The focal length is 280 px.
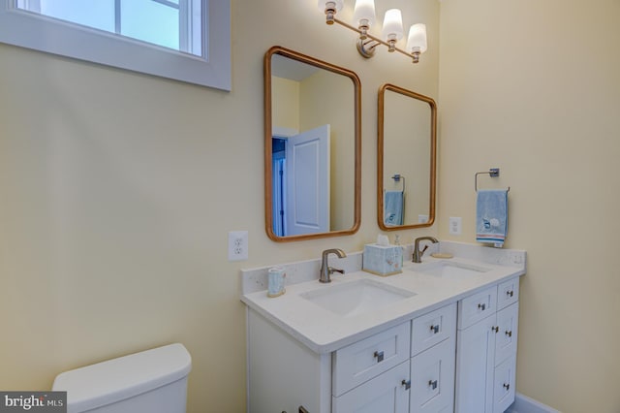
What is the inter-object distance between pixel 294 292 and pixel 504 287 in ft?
3.71

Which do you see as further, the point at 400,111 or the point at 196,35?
the point at 400,111

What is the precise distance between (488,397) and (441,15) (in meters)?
2.35

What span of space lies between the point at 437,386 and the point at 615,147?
136 centimetres

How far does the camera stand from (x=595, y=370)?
1.39m

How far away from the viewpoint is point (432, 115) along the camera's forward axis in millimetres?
1961

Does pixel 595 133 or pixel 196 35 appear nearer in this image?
pixel 196 35

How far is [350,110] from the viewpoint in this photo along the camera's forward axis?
1.55 m

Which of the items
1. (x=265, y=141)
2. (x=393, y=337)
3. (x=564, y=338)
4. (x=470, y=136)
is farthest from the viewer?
(x=470, y=136)

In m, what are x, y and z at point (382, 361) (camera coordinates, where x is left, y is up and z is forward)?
(-0.24, -0.51, 0.93)

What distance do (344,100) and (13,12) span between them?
4.11 feet

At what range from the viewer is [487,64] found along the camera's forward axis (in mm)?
1740

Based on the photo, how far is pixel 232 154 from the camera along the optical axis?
1.17m

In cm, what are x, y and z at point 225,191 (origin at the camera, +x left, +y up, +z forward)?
(35, 6, 116)

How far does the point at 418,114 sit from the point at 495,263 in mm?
1051

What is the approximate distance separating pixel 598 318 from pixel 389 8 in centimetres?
199

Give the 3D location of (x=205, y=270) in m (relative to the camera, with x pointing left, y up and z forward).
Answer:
(0.41, -0.26, 1.12)

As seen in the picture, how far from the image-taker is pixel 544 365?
1554mm

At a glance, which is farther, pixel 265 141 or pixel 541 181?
pixel 541 181

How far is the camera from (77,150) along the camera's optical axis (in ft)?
2.92

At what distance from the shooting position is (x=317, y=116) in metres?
1.43

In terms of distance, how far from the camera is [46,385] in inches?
33.8

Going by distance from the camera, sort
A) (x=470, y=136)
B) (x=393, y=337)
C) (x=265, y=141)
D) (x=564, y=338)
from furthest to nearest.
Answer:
(x=470, y=136)
(x=564, y=338)
(x=265, y=141)
(x=393, y=337)
